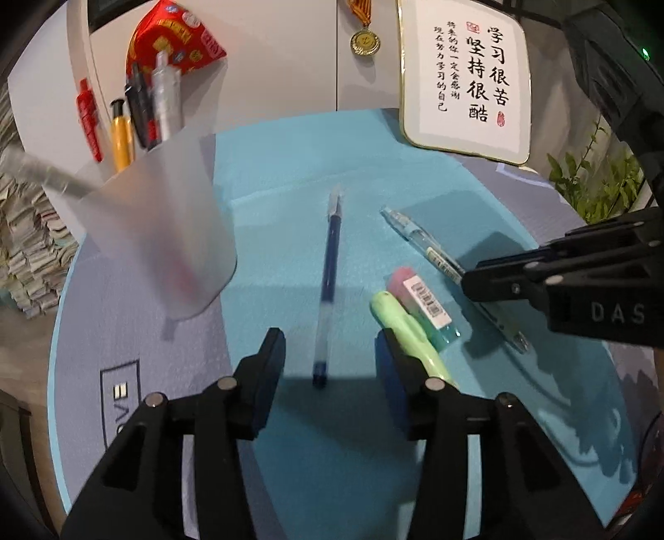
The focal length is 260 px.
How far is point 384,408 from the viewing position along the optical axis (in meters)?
0.107

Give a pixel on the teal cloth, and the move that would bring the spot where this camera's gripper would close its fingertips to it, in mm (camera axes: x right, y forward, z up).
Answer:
(291, 175), offset (-39, 89, 123)

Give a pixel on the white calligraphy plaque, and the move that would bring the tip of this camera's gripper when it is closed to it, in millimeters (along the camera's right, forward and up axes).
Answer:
(465, 83), offset (159, 82, 260)

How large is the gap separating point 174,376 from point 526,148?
1.440 feet

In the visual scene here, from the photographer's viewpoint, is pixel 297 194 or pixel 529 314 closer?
pixel 529 314

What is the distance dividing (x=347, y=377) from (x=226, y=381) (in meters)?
0.062

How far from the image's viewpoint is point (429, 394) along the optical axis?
2.73 inches

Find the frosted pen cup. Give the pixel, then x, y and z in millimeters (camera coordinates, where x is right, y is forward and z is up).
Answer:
(166,233), at (-74, 95, 17)

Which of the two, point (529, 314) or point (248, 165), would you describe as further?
point (248, 165)

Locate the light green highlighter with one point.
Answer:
[399, 320]

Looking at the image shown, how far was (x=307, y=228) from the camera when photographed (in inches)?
6.97

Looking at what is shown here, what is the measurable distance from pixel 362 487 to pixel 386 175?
23.3cm

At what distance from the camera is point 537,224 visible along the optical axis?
190 millimetres

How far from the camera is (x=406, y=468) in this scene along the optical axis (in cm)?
8.8

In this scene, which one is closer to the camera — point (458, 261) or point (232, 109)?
point (458, 261)

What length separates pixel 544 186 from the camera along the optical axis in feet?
0.777

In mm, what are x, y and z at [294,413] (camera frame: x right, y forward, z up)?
(-19, 106, -67)

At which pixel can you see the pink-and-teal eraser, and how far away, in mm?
(423,299), 121 mm

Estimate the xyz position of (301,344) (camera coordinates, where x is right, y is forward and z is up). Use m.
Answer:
(-0.017, 0.127, -0.038)

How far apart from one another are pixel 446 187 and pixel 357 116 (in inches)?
7.56

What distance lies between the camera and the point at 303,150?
25.0cm

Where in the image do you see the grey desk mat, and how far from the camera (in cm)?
(125,316), 13.1 cm

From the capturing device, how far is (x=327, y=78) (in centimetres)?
44.4
